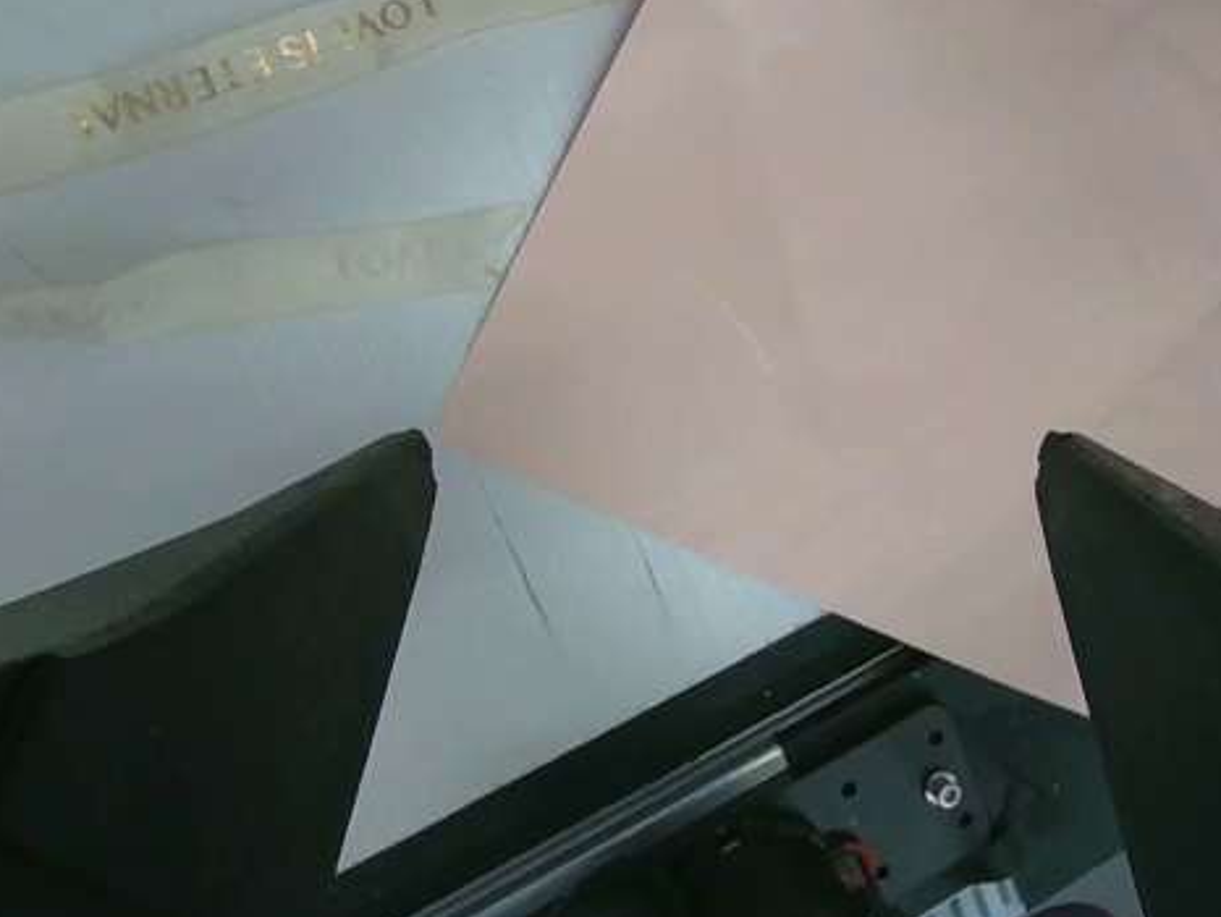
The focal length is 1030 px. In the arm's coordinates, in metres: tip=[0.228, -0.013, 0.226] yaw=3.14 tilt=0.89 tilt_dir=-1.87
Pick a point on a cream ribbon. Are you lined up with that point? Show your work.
Cream ribbon: at (74, 127)
Spot straight below the gripper: (531, 363)
Offset right in the image ~ -0.132 m
Offset up in the image ~ 0.073 m
Image right, in the arm's axes = (cos(yaw), sin(yaw)) = (cos(3.14), sin(3.14)) = (-1.000, 0.002)
Image up, in the arm's axes = (-sin(yaw), cos(yaw)) = (-0.002, -1.000)
Move = offset right * image right + offset up * image up = -0.132 * (-1.000, 0.002) + 0.073 * (-0.002, -1.000) = (0.132, -0.073) m
Target = tip + move = (0.228, -0.013) + (0.132, -0.073) = (0.360, -0.086) m
Distance to move = sqrt(0.132**2 + (-0.073)**2) = 0.151 m
Lined up (within 0.02 m)? 0.151 >= 0.02, so no
